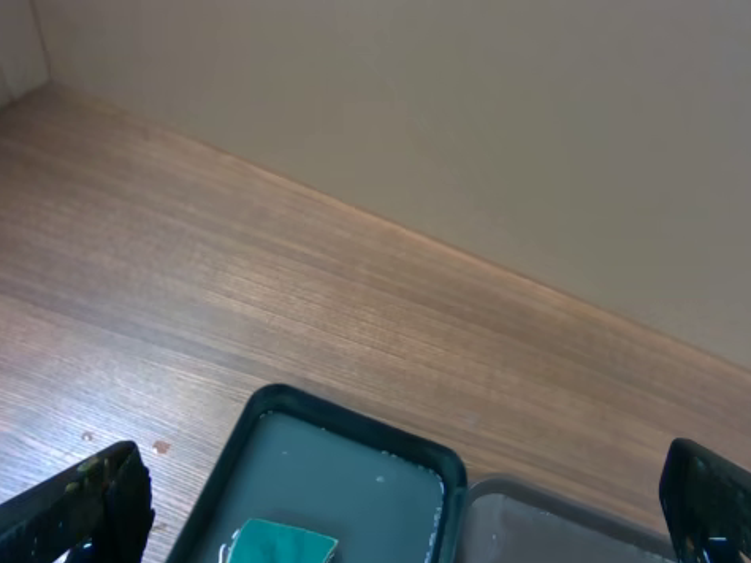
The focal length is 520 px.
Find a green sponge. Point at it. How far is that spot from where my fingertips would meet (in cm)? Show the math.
Where the fingertips would meet: pixel (400, 468), depth ≈ 9.5 cm
Green sponge: pixel (273, 546), depth ≈ 35.3 cm
Ahead = object depth − fingertip depth = 35.3 − 9.5 = 25.8 cm
Right of the fingertips ≈ -9.1 cm
Down from the fingertips ≈ 14.6 cm
Distance = √(ahead² + right² + down²) = √(25.8² + (-9.1)² + 14.6²) = 31.0 cm
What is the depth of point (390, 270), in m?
0.581
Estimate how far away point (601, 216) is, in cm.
54.6
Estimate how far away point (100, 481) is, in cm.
8.1
